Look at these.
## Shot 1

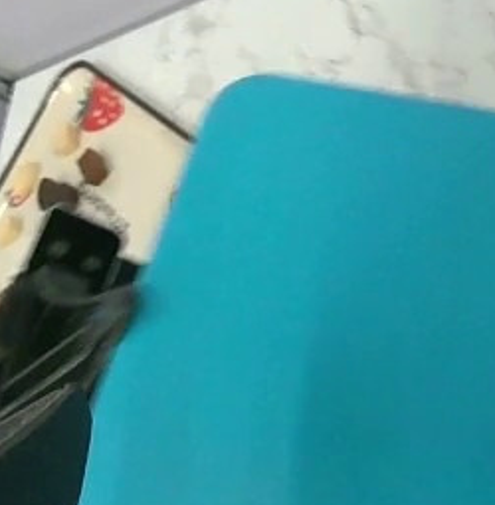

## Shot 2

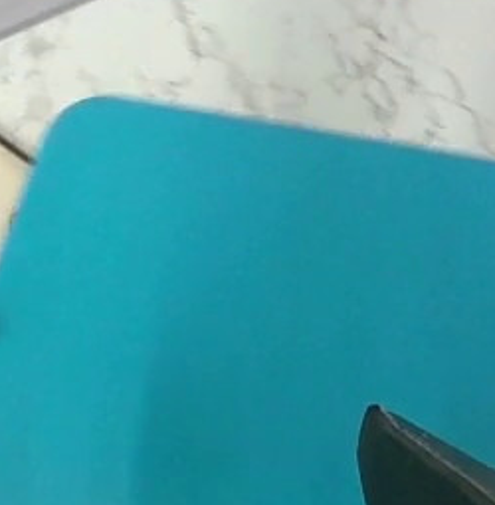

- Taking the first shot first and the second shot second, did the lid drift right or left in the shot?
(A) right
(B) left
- B
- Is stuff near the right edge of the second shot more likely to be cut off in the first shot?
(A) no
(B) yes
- B
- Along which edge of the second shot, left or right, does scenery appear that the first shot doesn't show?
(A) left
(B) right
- B
